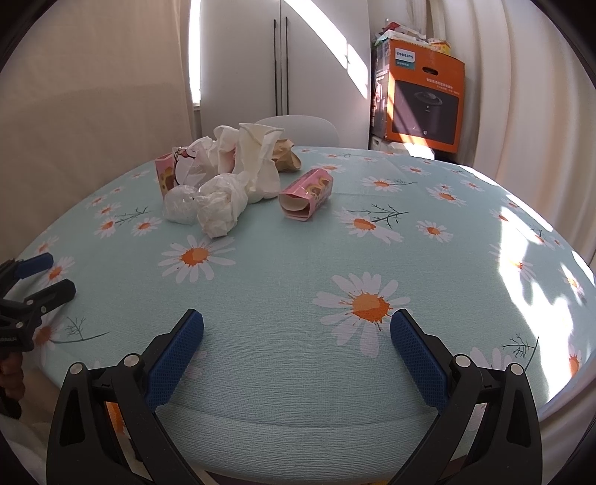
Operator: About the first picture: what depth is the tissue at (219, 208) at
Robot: about 17.3 cm
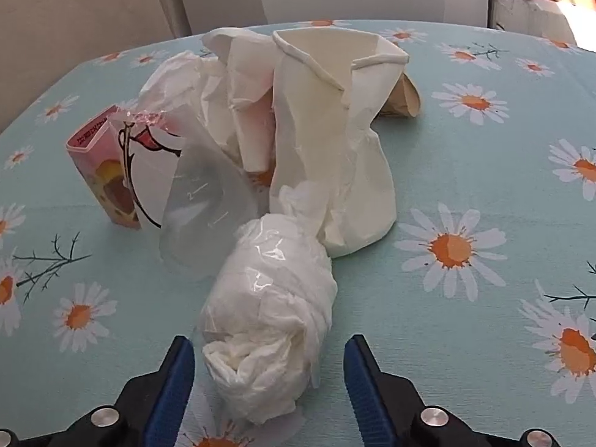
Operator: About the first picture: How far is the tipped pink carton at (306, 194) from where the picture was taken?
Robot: about 20.1 cm
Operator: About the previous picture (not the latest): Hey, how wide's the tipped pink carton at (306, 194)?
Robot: about 3.5 cm
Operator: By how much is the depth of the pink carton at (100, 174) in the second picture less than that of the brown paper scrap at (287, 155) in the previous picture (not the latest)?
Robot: 13.9 cm
